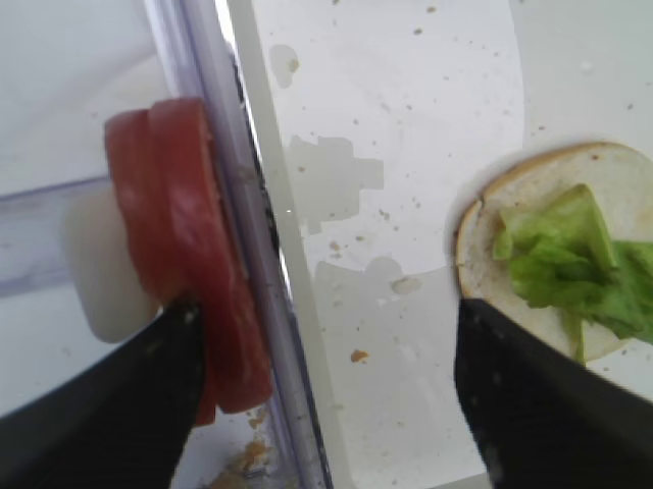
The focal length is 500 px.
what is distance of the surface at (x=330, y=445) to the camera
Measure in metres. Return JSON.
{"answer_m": 0.214}
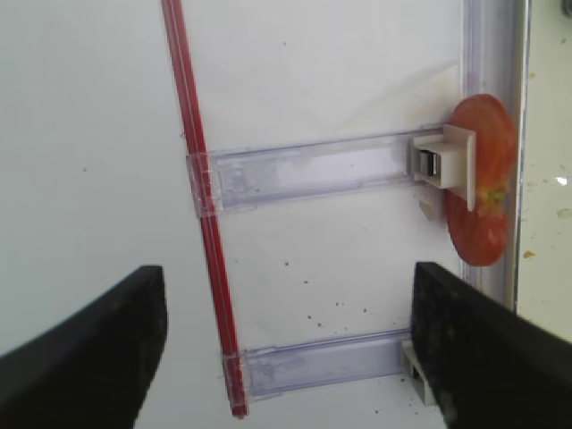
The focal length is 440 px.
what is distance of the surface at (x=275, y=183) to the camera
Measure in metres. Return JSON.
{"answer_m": 0.269}
